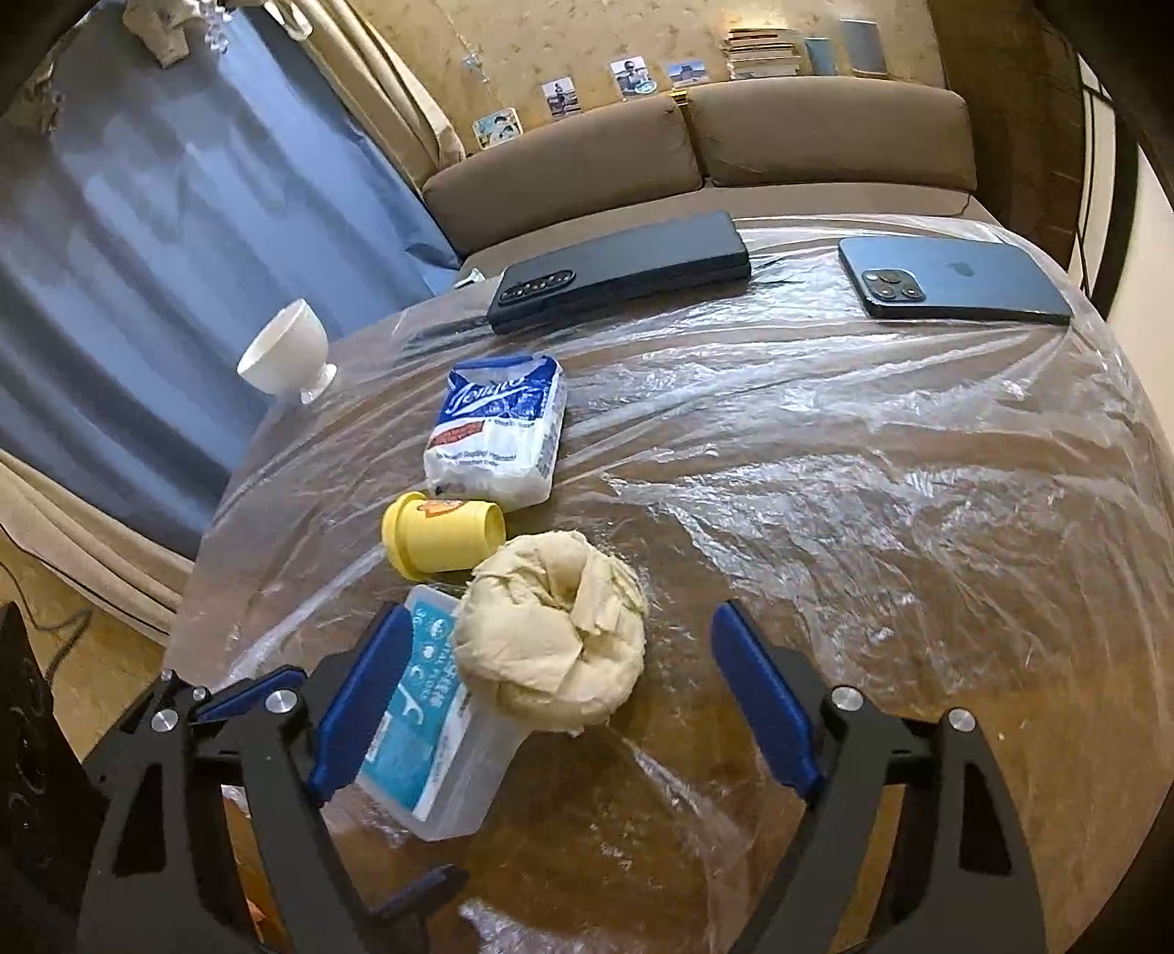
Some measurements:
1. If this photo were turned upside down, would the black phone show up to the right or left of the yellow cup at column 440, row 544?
left
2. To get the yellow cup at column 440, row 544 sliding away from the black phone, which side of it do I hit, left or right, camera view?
right
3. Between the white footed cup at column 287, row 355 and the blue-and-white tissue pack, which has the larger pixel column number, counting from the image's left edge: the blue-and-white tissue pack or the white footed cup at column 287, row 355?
the blue-and-white tissue pack
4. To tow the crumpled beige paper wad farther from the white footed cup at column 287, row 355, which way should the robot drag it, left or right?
right
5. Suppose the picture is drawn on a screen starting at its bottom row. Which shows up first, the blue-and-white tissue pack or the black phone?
the blue-and-white tissue pack
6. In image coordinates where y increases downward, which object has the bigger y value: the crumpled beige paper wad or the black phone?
the crumpled beige paper wad
